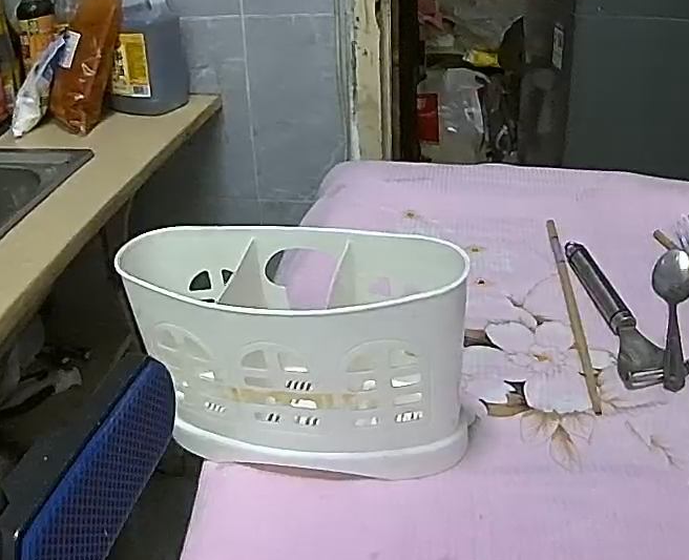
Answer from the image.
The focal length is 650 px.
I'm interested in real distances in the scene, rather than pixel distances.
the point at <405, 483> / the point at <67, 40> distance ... 76.3 cm
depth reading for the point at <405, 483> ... 36.1 cm
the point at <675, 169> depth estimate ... 126.3 cm
